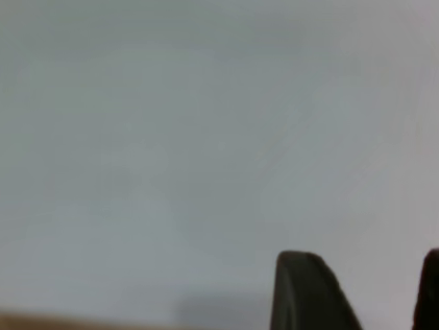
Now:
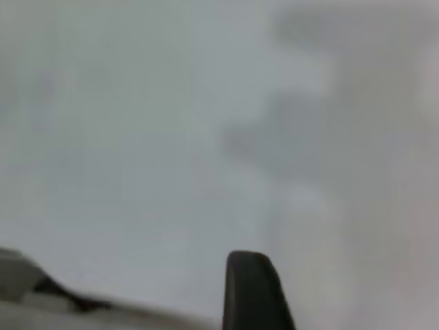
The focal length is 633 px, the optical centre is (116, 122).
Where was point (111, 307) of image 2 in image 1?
[5, 320]
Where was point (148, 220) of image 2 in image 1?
[49, 211]
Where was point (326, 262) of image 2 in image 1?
[232, 242]
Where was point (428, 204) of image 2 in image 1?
[320, 175]
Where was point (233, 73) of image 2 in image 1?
[130, 62]
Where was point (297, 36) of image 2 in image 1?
[186, 28]
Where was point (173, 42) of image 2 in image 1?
[73, 36]
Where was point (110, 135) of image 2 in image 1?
[10, 125]
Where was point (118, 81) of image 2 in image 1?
[19, 73]
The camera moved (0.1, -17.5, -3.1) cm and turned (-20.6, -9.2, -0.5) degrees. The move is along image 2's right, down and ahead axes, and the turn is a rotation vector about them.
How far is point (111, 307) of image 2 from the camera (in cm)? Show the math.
In image 1: (5, 320)
Lens distortion: small
Without the rotation = (5, 320) rotated by (20.6, 9.2, 0.5) degrees = (111, 84)
Shift in y = 84 - 307 = -223 px
Pixels from centre = 84 - 122 = -38 px
Depth = (focal length × move down - pixels from centre × move ahead) / shift = (633 × (-17.5) - (-38) × (-3.1)) / (-223) = (-11077.5 - 117.8) / (-223) = -11195.3 / (-223) = 50.2 cm
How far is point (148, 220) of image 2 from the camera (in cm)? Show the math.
In image 1: (49, 211)
Lens distortion: small
Without the rotation = (49, 211) rotated by (20.6, 9.2, 0.5) degrees = (152, -20)
Shift in y = -20 - 220 = -240 px
Pixels from centre = -20 - 122 = -142 px
Depth = (focal length × move down - pixels from centre × move ahead) / shift = (633 × (-17.5) - (-142) × (-3.1)) / (-240) = (-11077.5 - 440.2) / (-240) = -11517.7 / (-240) = 48.0 cm
